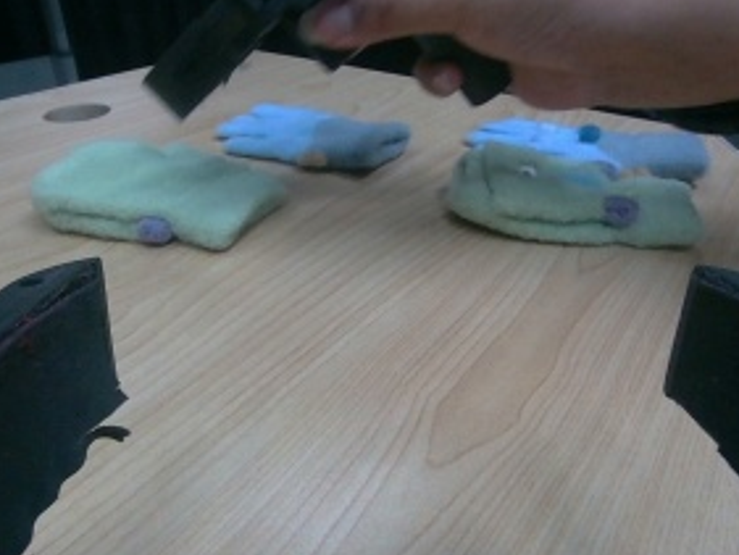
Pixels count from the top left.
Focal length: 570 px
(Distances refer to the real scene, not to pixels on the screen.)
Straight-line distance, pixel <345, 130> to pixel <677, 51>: 7.8 in.
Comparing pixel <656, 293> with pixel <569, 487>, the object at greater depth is pixel <656, 293>.
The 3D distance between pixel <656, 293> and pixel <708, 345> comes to 6.6 in.
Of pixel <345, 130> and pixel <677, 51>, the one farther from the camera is pixel <345, 130>.
